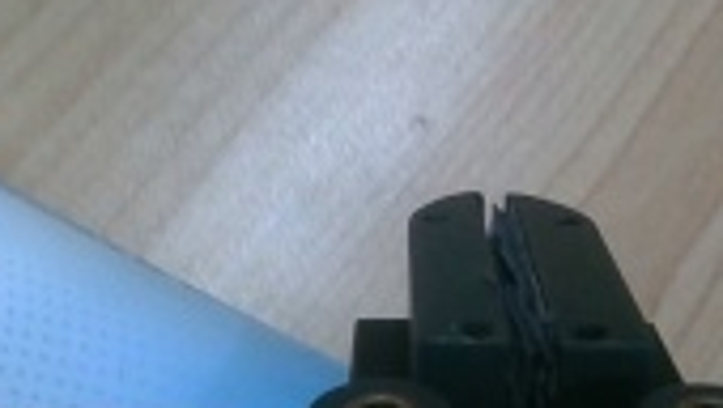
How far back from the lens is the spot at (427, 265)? 9.6 centimeters
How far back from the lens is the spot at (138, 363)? 10.1 centimeters
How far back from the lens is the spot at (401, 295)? 13.4 centimeters
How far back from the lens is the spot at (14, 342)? 9.9 centimeters
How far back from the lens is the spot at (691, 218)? 13.9 centimeters
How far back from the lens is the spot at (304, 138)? 14.3 centimeters
